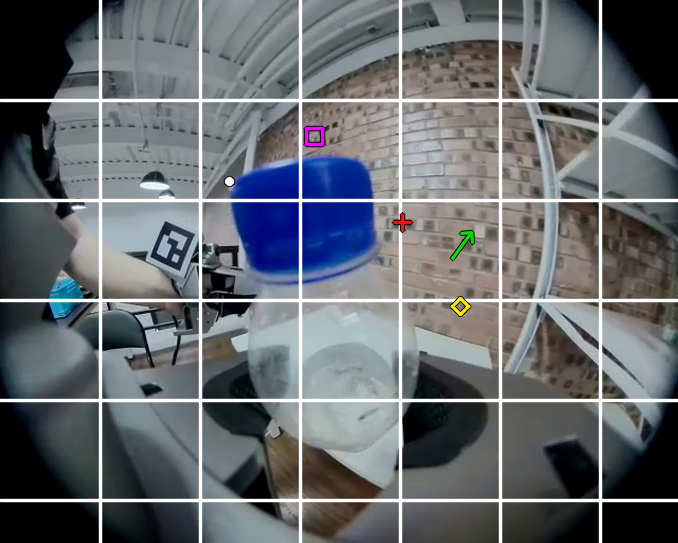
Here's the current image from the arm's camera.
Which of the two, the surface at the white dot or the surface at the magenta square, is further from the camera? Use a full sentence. In this photo, of the surface at the white dot and the surface at the magenta square, the more distant one is the surface at the white dot.
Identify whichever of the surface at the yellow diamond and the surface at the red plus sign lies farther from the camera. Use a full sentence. Of the surface at the yellow diamond and the surface at the red plus sign, the camera is farther from the surface at the red plus sign.
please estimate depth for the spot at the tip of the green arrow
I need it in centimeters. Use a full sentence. Looking through the camera, the spot at the tip of the green arrow is about 50 cm away.
